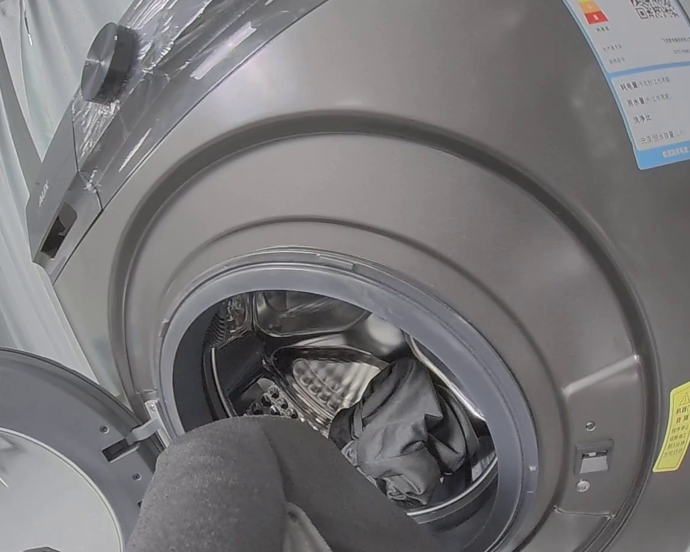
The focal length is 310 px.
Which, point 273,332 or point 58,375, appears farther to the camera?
point 273,332

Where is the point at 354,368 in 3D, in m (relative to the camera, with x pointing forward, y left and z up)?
(0.514, -0.020, -0.152)

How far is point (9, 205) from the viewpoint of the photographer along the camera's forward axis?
909 mm

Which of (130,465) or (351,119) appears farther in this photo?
(130,465)

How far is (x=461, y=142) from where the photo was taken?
13.1 centimetres

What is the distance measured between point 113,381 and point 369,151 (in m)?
0.372

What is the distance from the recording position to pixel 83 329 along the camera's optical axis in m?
0.286

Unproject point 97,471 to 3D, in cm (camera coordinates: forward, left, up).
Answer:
(21.1, 25.0, -20.0)

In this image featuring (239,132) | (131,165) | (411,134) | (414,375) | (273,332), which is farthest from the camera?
(273,332)

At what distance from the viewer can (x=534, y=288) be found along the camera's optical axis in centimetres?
13.8

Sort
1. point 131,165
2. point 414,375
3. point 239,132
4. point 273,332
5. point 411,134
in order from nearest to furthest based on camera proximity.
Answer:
point 411,134 < point 239,132 < point 131,165 < point 414,375 < point 273,332

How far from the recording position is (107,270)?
235 millimetres

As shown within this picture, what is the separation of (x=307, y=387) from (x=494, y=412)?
1.494ft

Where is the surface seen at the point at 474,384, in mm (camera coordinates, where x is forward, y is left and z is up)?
(154, -68, -52)

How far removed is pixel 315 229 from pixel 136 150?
0.139 m

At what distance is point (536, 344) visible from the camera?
0.144 metres

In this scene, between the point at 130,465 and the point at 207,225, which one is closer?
the point at 207,225

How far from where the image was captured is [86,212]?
217 millimetres

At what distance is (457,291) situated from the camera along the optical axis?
152mm

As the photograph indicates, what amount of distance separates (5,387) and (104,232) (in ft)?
0.656

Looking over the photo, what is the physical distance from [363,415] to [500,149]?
0.373 m

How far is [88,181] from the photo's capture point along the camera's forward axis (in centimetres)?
20.1

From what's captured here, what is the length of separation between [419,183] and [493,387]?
4.09 inches
